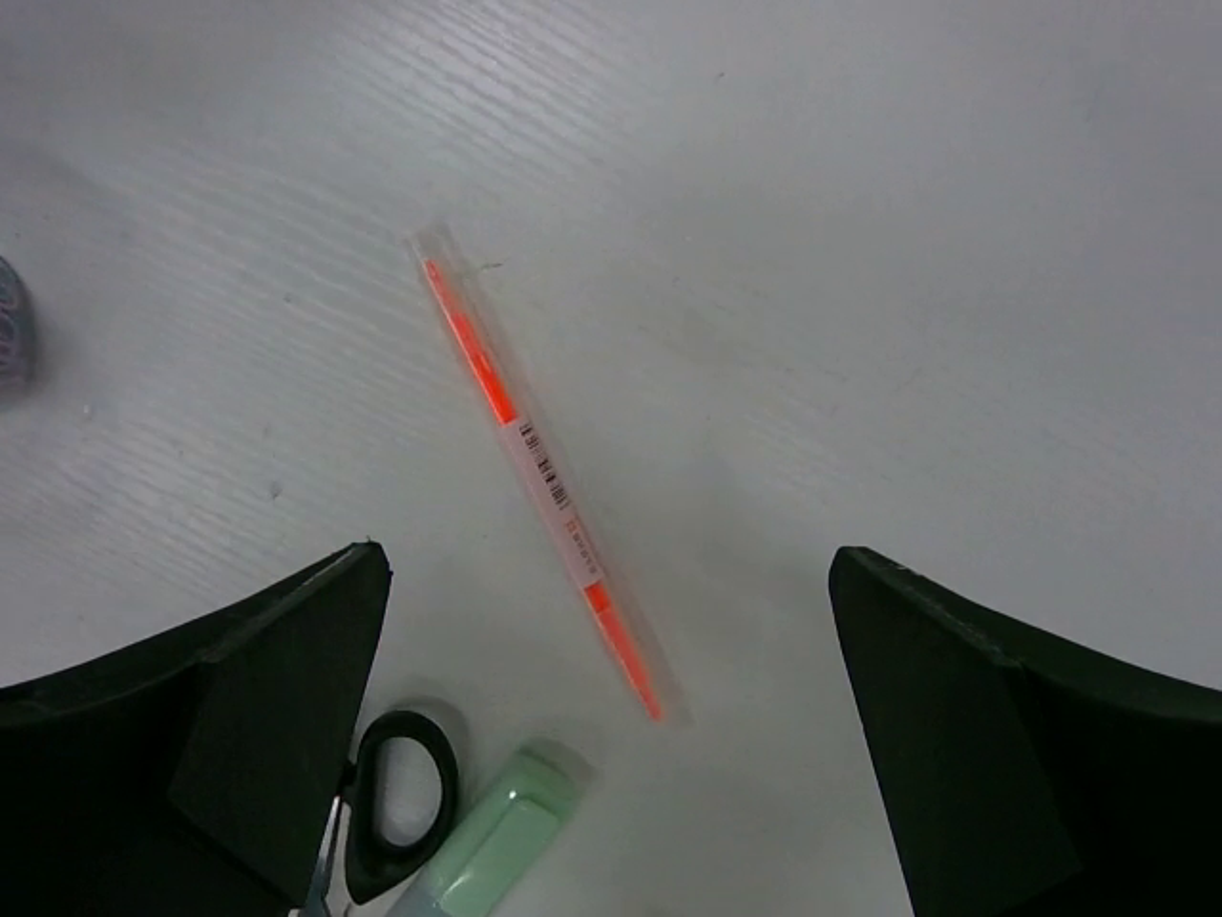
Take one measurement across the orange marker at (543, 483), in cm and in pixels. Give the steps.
Real size ~ 14.5 cm
Endpoints: (422, 240), (660, 717)
Apparent size = sqrt((660 - 422)**2 + (717 - 240)**2) = 533 px
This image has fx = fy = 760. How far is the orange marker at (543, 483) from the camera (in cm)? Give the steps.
Distance = focal length * real size / apparent size = 760 * 14.5 / 533 = 20.7 cm
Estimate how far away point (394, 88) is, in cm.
18.4
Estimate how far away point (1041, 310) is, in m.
0.197
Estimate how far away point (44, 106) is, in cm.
18.3
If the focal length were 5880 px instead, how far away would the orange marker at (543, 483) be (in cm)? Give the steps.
Distance = focal length * real size / apparent size = 5880 * 14.5 / 533 = 160.0 cm
